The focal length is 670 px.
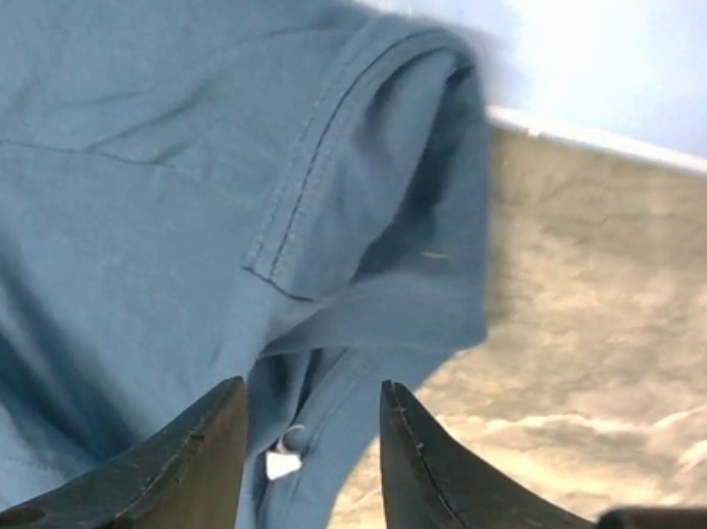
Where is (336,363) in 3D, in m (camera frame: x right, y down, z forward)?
(-0.006, 0.034, 0.225)

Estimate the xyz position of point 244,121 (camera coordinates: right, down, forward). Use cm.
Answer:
(-3.2, -4.1, 19.6)

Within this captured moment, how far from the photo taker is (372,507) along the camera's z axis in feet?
0.836

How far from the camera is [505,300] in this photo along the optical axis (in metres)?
0.206

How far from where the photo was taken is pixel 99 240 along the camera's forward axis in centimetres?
23.2

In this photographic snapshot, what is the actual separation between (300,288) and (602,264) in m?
0.088

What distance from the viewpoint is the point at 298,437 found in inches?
9.39

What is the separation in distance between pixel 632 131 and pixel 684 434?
0.103 m

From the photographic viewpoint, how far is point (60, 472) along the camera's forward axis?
26.0cm

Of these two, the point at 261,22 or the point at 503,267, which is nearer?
the point at 261,22

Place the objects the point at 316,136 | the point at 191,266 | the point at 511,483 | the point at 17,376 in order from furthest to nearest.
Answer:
the point at 17,376, the point at 191,266, the point at 316,136, the point at 511,483

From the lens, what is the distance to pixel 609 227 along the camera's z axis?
190mm

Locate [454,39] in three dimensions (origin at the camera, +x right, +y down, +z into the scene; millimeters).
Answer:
(24, -53, 163)

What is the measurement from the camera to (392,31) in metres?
0.160

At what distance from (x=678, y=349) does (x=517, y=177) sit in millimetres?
73

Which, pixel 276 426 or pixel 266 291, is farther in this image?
pixel 276 426

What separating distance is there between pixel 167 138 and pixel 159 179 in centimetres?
1.5

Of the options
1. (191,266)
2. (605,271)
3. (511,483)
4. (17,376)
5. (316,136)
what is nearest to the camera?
(511,483)

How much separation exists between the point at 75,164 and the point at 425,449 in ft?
0.558

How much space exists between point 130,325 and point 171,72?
0.317 ft

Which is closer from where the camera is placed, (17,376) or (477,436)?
(477,436)

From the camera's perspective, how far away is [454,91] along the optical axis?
0.175 meters

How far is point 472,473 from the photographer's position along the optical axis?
0.295ft
